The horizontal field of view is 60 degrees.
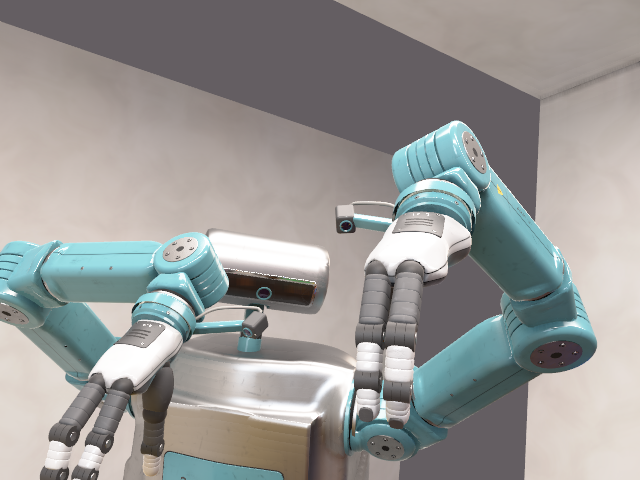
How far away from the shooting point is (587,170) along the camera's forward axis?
3.320 m

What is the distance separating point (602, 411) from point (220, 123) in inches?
126.26

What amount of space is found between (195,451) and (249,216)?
11.542ft

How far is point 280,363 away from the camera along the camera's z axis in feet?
2.782

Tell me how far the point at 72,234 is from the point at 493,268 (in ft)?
11.768

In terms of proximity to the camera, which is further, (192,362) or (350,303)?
(350,303)

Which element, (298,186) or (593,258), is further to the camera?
(298,186)

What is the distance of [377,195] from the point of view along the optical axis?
4.964m

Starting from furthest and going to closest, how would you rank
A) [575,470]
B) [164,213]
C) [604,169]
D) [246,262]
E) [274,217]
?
[274,217], [164,213], [604,169], [575,470], [246,262]

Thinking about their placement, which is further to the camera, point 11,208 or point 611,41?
point 11,208

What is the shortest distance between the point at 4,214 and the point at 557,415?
3562 millimetres

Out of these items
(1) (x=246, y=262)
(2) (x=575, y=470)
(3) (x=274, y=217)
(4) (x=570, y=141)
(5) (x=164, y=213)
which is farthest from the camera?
(3) (x=274, y=217)

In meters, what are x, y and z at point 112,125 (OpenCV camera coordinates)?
(-1.453, -0.802, 3.853)

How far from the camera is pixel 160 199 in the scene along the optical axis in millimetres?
3966

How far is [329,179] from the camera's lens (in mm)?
4721

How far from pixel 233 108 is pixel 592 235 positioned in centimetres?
273.0

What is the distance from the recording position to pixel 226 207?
4.216 metres

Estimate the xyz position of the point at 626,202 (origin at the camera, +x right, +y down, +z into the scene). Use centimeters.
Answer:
(170.8, -20.9, 306.6)

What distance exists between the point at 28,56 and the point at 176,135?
41.84 inches

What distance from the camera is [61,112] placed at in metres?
3.693

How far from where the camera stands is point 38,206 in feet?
11.681

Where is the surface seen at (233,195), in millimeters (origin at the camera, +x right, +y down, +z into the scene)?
(-669, -344, 4256)

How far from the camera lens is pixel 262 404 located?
835mm
